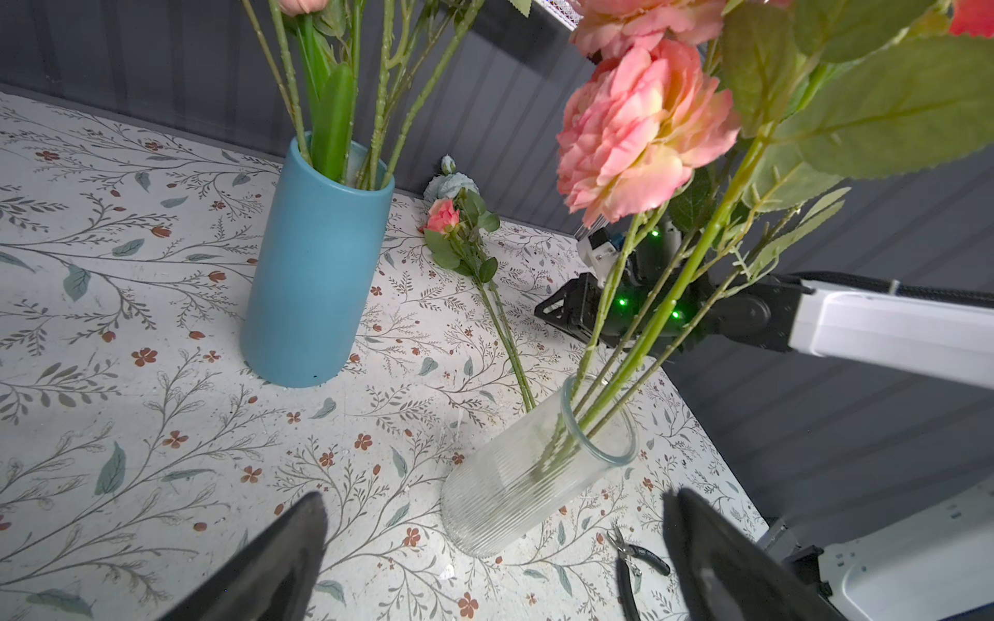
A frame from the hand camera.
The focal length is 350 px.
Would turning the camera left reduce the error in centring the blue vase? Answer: yes
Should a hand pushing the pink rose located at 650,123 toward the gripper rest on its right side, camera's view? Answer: yes
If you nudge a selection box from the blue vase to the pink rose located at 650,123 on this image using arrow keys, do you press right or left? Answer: right
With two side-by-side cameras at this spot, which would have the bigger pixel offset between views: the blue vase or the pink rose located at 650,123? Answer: the pink rose
